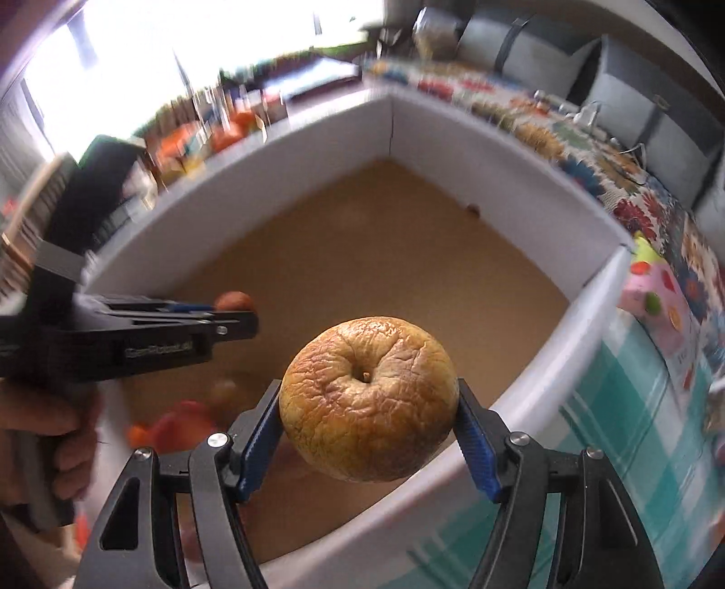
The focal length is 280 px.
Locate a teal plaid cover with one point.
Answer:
(635,453)

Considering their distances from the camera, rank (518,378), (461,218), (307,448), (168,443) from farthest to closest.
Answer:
1. (461,218)
2. (518,378)
3. (168,443)
4. (307,448)

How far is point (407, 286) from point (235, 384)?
0.170 metres

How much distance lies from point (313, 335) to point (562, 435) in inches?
9.22

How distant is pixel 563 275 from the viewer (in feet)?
0.705

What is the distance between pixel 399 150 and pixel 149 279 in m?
0.318

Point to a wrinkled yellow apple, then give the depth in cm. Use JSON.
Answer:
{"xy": [368, 399], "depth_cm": 8.3}

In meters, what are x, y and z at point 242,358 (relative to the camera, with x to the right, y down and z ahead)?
(-0.106, 0.040, 0.220)

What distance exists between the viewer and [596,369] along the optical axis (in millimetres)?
198

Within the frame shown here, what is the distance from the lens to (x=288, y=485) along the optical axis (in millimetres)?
176

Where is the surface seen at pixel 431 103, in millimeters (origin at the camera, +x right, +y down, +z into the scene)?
(66, -215, 224)

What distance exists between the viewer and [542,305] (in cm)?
22.5

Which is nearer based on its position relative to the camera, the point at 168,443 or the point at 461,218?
the point at 168,443

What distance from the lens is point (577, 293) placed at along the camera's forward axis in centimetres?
21.1

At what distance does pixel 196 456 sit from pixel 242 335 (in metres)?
0.124

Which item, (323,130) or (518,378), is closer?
(518,378)

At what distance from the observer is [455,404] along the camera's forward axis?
3.69 inches

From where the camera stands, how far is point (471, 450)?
0.080m

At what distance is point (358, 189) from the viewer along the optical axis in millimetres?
295
